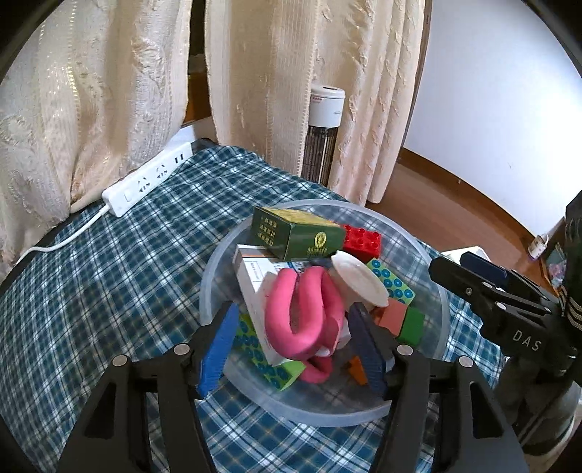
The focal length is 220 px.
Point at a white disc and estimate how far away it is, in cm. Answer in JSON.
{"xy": [360, 280], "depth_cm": 17.0}
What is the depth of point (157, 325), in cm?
17.1
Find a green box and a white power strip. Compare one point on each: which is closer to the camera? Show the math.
Green box: pixel (296, 234), depth ≈ 16.9 cm
White power strip: pixel (148, 180), depth ≈ 29.6 cm
Compare the depths: 16.9 < 29.6
Closer to the camera: green box
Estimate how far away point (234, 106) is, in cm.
42.0
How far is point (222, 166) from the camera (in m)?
0.357
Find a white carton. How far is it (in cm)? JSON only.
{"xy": [254, 288], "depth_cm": 15.7}
